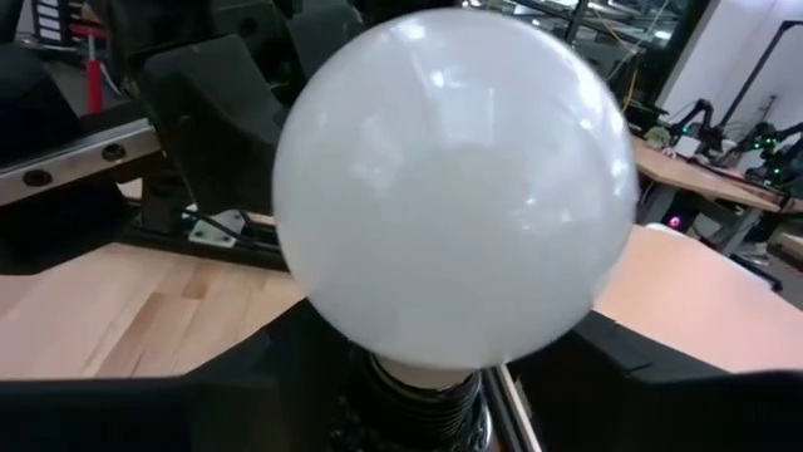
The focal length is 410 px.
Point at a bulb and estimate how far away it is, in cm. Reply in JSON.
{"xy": [458, 188], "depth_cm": 6.0}
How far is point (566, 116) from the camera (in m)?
0.062
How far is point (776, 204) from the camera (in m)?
2.422
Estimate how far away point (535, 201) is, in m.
0.060
